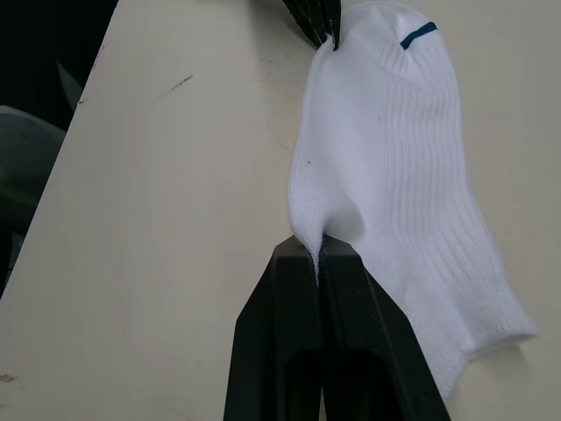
1. What distance is there between pixel (334, 316) and pixel (464, 266)?
A. 11.3 centimetres
B. 6.1 centimetres
C. 3.3 centimetres
B. 6.1 centimetres
2. How far is pixel (478, 216) from me, looking through this camera?
A. 5.4 centimetres
B. 11.5 centimetres
C. 24.7 centimetres
B. 11.5 centimetres
3. What's the camera depth reading for pixel (68, 251)?
A. 11.4 centimetres
B. 5.2 centimetres
A. 11.4 centimetres
4. Check: pixel (334, 316) nearer than 3 centimetres to camera?
A. No
B. Yes
A. No
5. If I'm looking through this camera, how far away is pixel (443, 230)?
A. 11.0 centimetres
B. 6.5 centimetres
A. 11.0 centimetres
